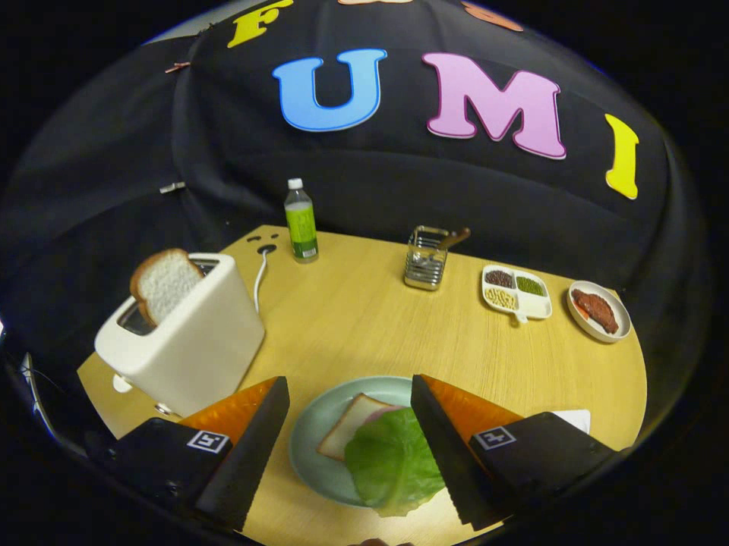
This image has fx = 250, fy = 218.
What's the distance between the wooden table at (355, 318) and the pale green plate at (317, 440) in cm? 24.6
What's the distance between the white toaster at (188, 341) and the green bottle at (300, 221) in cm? 38.9
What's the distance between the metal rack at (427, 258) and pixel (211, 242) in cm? 88.3
